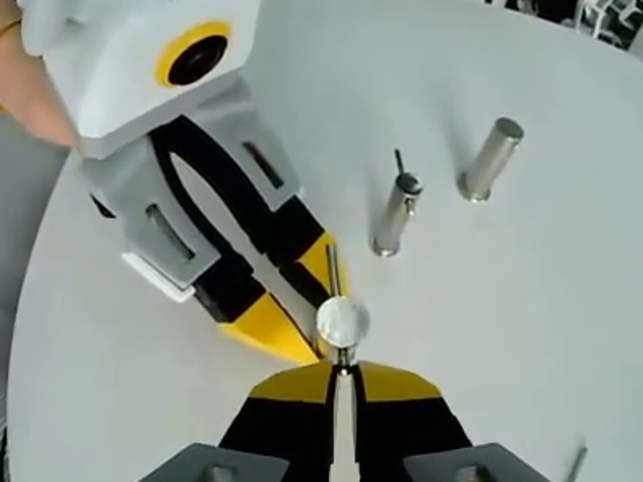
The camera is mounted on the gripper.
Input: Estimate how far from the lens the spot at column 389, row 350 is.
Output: 17.9 cm.
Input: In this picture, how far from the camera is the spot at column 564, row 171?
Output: 24.8 cm.
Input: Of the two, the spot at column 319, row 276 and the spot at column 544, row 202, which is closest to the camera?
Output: The spot at column 319, row 276.
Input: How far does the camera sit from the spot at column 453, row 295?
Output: 19.5 cm.
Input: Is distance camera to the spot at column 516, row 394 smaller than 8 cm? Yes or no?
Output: No.
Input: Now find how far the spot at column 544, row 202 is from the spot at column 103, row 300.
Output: 32.2 cm.
